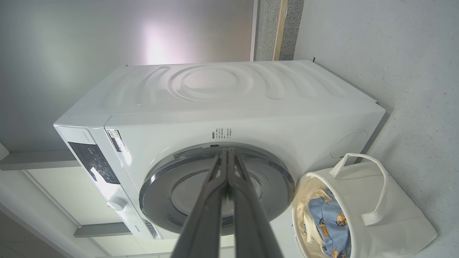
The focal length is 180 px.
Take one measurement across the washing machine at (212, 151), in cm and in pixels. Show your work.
True size ≈ 79.6 cm
Opposite edges: (71, 151), (360, 151)
Size in pixels = 360 − 71 = 289 px
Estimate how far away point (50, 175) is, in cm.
127.2
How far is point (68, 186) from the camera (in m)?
1.350
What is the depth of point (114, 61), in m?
1.165
